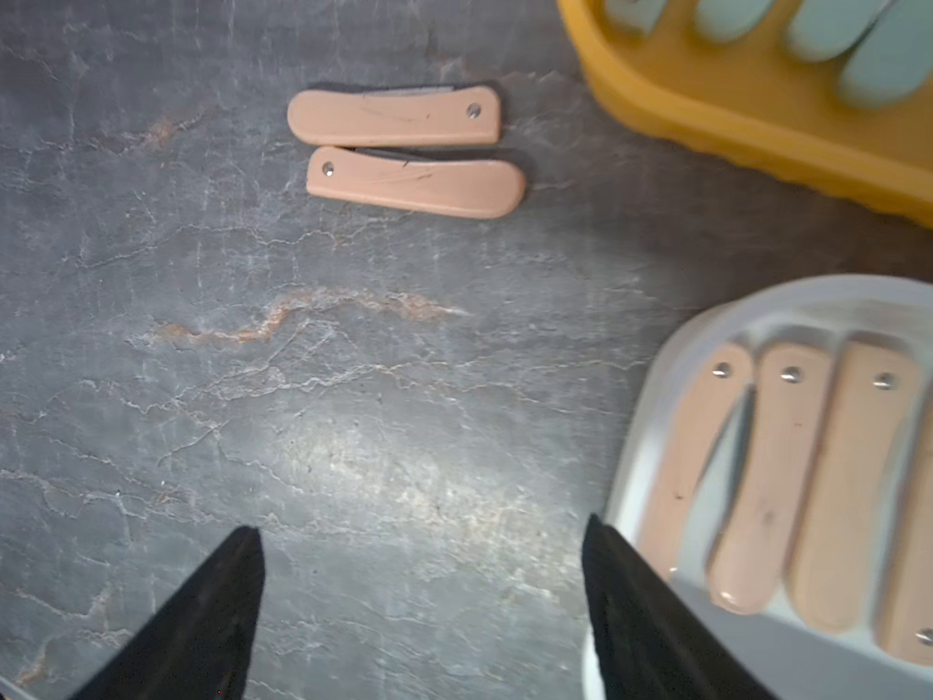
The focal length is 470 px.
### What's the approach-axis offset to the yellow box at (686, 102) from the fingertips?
approx. 7.0 centimeters

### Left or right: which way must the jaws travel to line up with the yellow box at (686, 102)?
right

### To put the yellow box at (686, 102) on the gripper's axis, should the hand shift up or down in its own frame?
up

